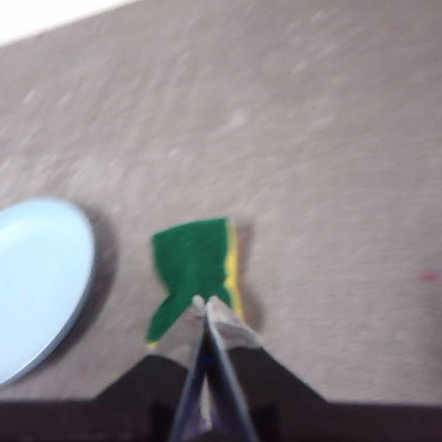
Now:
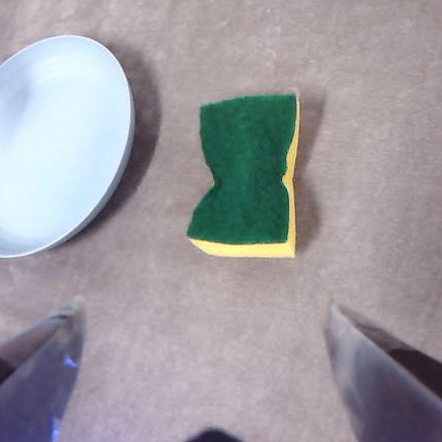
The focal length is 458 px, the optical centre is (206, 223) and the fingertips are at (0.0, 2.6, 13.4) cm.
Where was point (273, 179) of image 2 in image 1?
[217, 284]
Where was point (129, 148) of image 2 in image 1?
[91, 280]
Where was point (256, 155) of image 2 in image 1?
[200, 266]
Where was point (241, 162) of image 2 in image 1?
[189, 273]
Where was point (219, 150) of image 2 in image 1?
[169, 267]
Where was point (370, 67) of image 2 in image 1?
[282, 197]
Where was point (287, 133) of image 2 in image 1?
[225, 245]
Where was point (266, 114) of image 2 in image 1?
[206, 233]
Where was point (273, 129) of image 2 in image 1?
[213, 244]
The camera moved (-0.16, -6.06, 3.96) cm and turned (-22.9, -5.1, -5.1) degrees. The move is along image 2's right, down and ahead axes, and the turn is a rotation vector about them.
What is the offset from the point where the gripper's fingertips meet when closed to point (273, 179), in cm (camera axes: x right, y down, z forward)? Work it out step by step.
In image 1: (217, 284)
Lens distortion: small
Corrected for the turn = (217, 284) rotated by (22.9, 5.1, 5.1) degrees = (262, 100)
Parallax in y = 100 − 179 = -79 px
Pixels from centre = 100 − 223 = -123 px
Depth = (focal length × move down − pixels from centre × move ahead) / parallax = (458 × (-6.06) − (-123) × 3.96) / (-79) = (-2775.48 − (-487.08)) / (-79) = -2288.4 / (-79) = 29.0 cm
Right of the camera = (x − centre x) × depth / focal length = (273 − 206) × 29.0 / 458 = 4.2 cm
Down from the camera = (y − centre y) × depth / focal length = (179 − 223) × 29.0 / 458 = -2.8 cm
Offset = (right, down, depth) − fingertips = (4.2, -2.8, 29.0) − (0.0, 2.6, 13.4) = (4.2, -5.4, 15.6) cm
Would the fingertips close on that exact spot? no
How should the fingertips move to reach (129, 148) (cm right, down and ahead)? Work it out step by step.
In image 1: (91, 280)
Lens distortion: small
Corrected for the turn = (91, 280) rotated by (22.9, 5.1, 5.1) degrees = (134, 85)
Parallax in y = 85 − 148 = -63 px
Pixels from centre = 85 − 223 = -138 px
Depth = (focal length × move down − pixels from centre × move ahead) / parallax = (458 × (-6.06) − (-138) × 3.96) / (-63) = (-2775.48 − (-546.48)) / (-63) = -2229 / (-63) = 35.4 cm
Right of the camera = (x − centre x) × depth / focal length = (129 − 206) × 35.4 / 458 = -6.0 cm
Down from the camera = (y − centre y) × depth / focal length = (148 − 223) × 35.4 / 458 = -5.8 cm
Offset = (right, down, depth) − fingertips = (-6.0, -5.8, 35.4) − (0.0, 2.6, 13.4) = (-6.0, -8.4, 22.0) cm
Would the fingertips close on that exact spot? no
